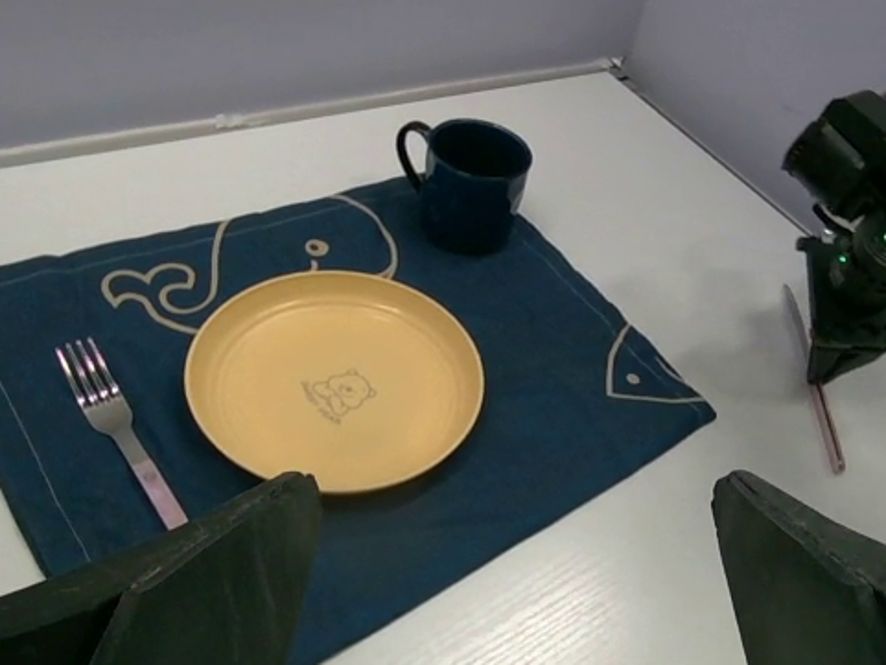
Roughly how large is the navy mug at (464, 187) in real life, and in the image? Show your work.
Real size ≈ 11.4 cm
Opposite edges: (464, 120), (464, 253)
Size in pixels = 253 − 120 = 133 px
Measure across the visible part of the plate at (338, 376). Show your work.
Real size ≈ 19.7 cm
Opposite edges: (191, 348), (478, 412)
Size in pixels = √((478 − 191)² + (412 − 348)²) = 294 px
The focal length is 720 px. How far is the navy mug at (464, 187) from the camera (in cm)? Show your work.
Depth = focal length × real size / size in pixels = 720 × 11.4 / 133 = 61.7 cm
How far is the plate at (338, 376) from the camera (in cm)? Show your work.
Depth = focal length × real size / size in pixels = 720 × 19.7 / 294 = 48.2 cm
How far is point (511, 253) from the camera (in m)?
0.655
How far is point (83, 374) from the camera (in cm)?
46.9
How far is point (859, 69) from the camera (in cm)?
76.2
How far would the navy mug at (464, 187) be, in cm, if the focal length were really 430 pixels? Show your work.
Depth = focal length × real size / size in pixels = 430 × 11.4 / 133 = 36.9 cm
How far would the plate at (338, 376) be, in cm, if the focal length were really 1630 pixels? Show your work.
Depth = focal length × real size / size in pixels = 1630 × 19.7 / 294 = 109.2 cm
